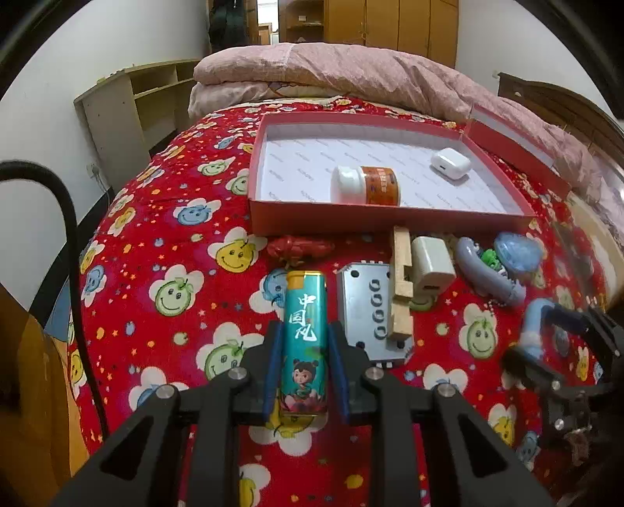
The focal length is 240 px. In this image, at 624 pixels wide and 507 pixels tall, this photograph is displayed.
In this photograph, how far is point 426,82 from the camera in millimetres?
509

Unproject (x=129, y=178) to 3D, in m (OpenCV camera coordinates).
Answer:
(-0.982, -0.503, 1.031)

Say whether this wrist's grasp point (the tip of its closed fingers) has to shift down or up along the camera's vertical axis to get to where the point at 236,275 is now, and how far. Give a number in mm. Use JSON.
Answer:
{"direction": "up", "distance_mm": 29}

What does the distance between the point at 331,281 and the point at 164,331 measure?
0.109 metres

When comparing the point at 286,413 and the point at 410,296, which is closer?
the point at 286,413

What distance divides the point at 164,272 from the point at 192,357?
66 millimetres

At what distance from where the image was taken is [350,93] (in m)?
0.575

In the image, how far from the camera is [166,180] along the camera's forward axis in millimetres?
214

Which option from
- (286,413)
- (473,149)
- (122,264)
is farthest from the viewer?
(473,149)

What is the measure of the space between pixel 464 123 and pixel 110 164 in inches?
65.25

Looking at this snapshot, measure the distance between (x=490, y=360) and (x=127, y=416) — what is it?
0.751 ft

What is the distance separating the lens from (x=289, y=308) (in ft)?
0.416

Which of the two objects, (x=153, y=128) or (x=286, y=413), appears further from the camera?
(x=153, y=128)

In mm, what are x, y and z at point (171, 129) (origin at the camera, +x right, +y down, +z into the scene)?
(-1126, -1180, 1582)

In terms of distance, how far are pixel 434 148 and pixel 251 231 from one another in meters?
0.278

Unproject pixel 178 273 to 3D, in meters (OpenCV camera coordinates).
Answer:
(-0.085, 0.005, 0.149)

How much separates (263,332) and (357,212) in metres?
0.093

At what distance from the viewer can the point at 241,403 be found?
68 mm

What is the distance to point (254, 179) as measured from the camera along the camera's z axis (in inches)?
6.75

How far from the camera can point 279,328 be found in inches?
4.45

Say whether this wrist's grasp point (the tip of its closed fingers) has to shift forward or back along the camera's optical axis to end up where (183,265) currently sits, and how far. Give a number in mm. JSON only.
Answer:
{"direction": "forward", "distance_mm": 22}

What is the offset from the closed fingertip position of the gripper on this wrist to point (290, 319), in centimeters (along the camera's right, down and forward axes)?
(-0.6, -0.7, -0.8)

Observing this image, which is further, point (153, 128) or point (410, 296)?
point (153, 128)

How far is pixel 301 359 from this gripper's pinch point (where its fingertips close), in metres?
0.022

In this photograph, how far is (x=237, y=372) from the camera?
0.079m

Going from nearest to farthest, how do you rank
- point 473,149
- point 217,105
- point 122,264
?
point 122,264, point 473,149, point 217,105

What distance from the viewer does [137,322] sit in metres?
0.125
